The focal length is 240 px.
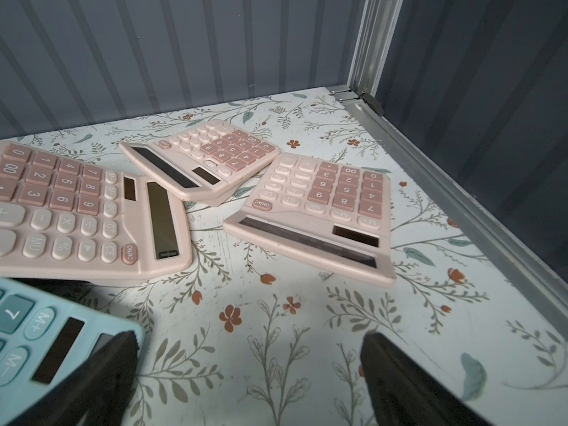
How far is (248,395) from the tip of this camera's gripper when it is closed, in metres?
0.083

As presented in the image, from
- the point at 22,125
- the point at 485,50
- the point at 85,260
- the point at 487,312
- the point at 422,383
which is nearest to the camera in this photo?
the point at 422,383

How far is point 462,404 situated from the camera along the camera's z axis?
6.7 cm

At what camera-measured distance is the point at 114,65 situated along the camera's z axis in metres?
0.317

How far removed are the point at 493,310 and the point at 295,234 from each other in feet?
0.504

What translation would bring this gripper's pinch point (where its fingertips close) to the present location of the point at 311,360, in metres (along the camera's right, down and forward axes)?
(0.030, 0.045, 0.073)

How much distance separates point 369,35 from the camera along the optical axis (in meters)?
0.397

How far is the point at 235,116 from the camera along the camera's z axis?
0.375 metres

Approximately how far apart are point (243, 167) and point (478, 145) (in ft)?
0.873

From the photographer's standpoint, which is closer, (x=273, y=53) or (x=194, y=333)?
(x=194, y=333)

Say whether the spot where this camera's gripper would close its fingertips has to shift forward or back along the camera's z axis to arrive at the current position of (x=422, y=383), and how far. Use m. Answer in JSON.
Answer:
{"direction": "back", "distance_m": 0.023}

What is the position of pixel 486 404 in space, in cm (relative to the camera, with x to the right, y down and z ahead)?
(11.9, 10.7, 16.3)

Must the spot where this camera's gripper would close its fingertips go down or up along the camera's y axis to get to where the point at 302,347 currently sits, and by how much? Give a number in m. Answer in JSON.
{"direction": "down", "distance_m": 0.039}

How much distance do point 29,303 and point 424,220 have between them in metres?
0.322

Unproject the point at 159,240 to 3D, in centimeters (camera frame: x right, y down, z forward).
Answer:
(-10.9, 2.2, 19.5)

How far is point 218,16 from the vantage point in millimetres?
320

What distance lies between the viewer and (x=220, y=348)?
167 millimetres

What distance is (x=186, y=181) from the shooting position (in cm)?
21.7

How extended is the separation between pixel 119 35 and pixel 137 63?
3.6cm

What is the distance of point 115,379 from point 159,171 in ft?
0.586

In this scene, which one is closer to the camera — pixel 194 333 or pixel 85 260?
pixel 85 260

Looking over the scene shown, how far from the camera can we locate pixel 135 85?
34.2 cm

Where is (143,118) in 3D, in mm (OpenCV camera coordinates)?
(-233, -146, 364)

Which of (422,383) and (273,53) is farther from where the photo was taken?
(273,53)

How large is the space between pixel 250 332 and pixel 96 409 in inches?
4.47

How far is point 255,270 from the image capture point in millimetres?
207

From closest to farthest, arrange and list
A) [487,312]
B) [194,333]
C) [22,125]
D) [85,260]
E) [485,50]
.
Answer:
[85,260] → [194,333] → [487,312] → [485,50] → [22,125]
